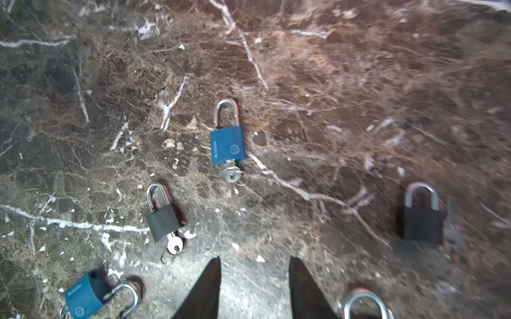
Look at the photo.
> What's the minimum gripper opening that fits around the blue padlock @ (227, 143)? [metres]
0.035
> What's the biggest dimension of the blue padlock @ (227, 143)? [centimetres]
7.2
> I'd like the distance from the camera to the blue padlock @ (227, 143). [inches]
7.5
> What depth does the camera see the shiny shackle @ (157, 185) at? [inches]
8.0
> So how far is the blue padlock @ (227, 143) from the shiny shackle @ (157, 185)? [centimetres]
9.4
